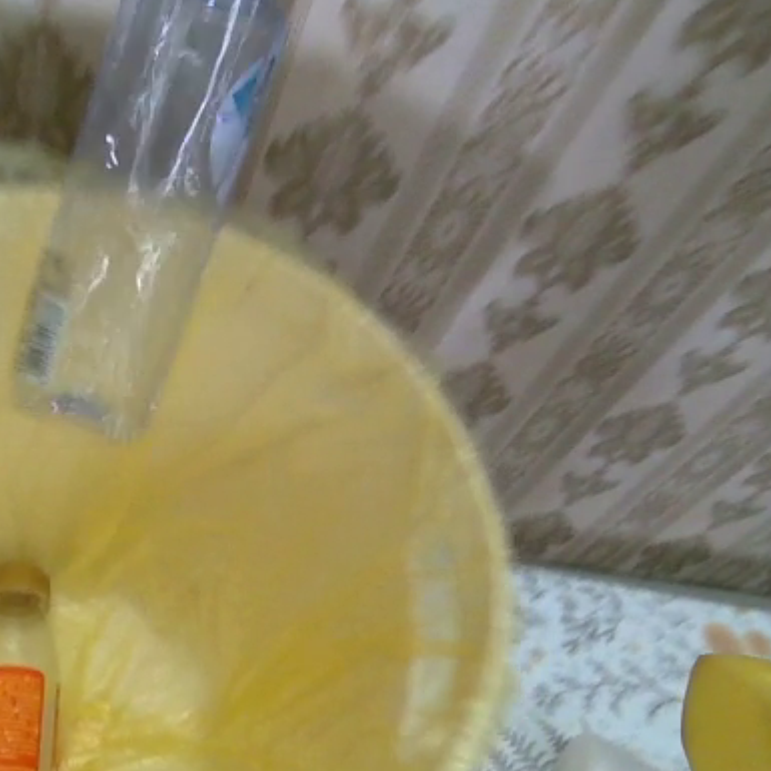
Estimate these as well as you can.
Is the Pocari Sweat bottle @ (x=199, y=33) left or right of the gripper, and by how much? left 2.5 cm
Using the camera on the wrist, should the hand be nudged up or down to point right at the Pocari Sweat bottle? up
Range to the Pocari Sweat bottle? 24.4 cm
